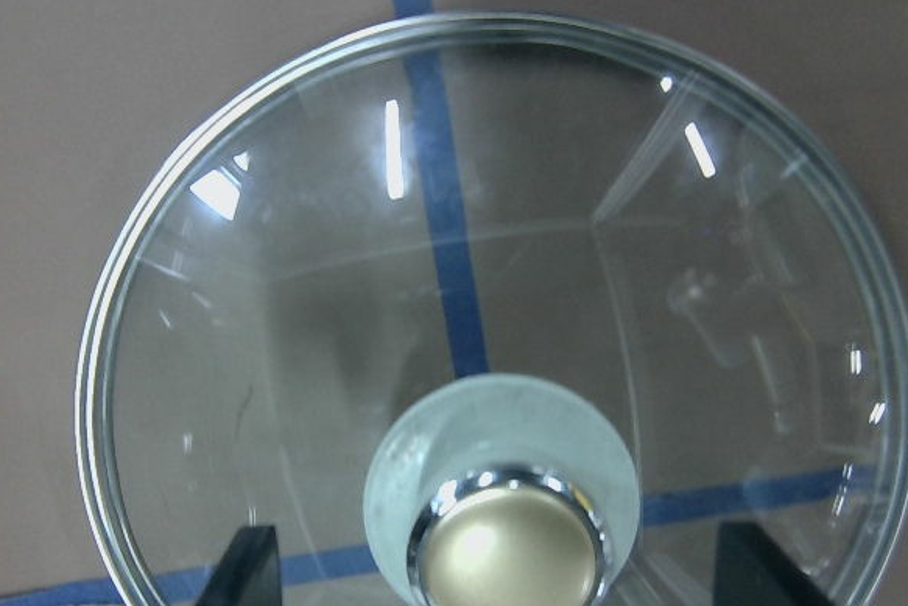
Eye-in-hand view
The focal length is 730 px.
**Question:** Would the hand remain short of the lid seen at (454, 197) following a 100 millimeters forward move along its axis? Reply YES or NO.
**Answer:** NO

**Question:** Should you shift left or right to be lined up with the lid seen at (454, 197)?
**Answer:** left

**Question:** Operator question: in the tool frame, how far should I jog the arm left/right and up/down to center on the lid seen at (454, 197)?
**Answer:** left 10 millimeters / up 75 millimeters

